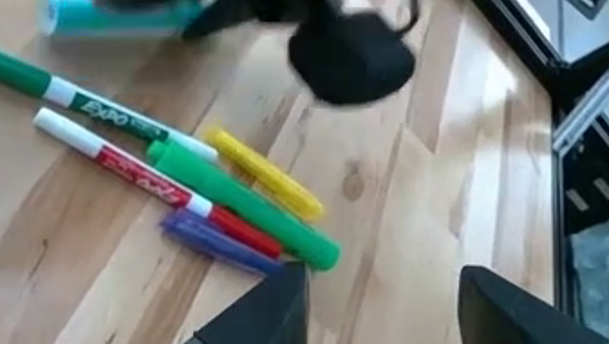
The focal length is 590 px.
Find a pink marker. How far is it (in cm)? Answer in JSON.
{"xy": [118, 162], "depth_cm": 27.8}
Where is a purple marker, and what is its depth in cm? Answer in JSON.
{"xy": [183, 223], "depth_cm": 28.9}
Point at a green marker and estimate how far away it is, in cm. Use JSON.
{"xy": [26, 78], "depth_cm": 26.0}
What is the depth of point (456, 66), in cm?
60.1
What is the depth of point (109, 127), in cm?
28.8
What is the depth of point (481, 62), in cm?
65.2
